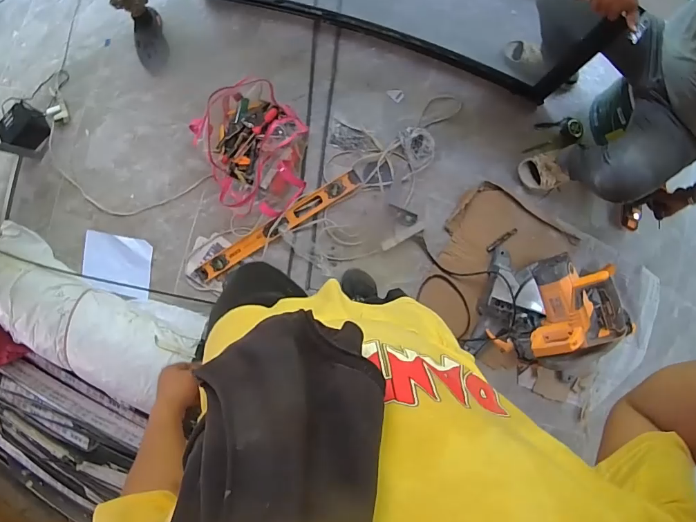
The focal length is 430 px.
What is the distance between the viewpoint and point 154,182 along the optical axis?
1.295 m

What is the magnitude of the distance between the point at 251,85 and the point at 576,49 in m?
0.957

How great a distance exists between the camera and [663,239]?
1.229 meters

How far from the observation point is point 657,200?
1.014 meters

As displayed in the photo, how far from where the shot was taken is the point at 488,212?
1.264 meters

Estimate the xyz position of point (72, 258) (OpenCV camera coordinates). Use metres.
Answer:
(-1.001, -0.006, 1.320)

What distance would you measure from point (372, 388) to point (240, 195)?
3.479 ft

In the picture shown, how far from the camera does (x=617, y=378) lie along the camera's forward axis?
50.19 inches

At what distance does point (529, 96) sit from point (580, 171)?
346mm

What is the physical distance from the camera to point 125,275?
1279 millimetres

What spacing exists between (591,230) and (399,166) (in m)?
0.695

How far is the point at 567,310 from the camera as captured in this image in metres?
0.888

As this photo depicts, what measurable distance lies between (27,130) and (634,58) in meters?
1.980

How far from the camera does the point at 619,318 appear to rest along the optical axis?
761 millimetres

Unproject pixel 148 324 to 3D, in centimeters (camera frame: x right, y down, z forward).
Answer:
(-56.8, 18.7, 111.7)

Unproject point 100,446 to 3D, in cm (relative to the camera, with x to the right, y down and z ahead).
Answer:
(-81.3, 64.7, 116.6)

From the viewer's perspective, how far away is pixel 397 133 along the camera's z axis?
1.244 meters
